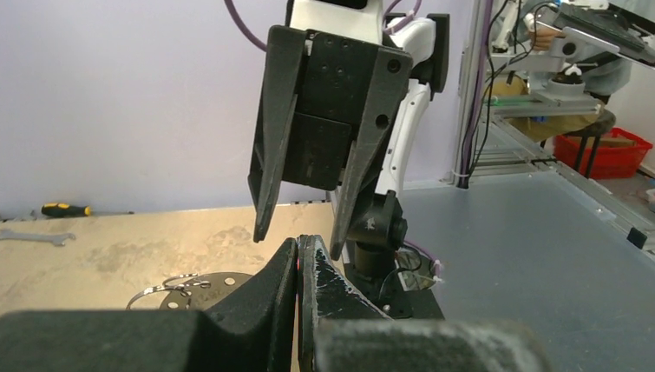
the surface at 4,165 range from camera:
770 mm
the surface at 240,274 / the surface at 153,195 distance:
347 mm
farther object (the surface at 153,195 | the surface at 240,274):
the surface at 153,195
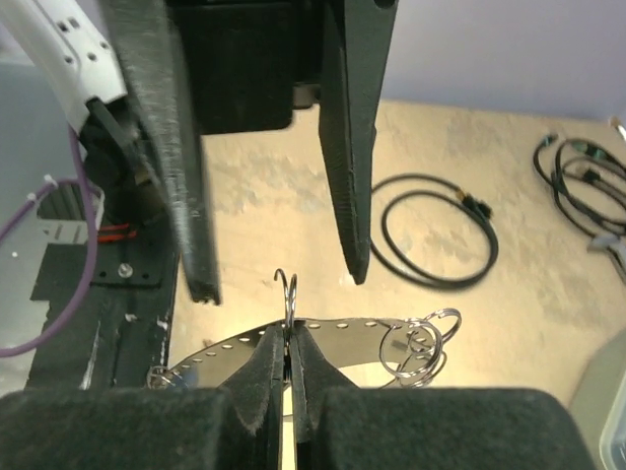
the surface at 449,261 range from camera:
526 mm
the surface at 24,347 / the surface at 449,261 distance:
438 mm
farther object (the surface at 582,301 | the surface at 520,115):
the surface at 520,115
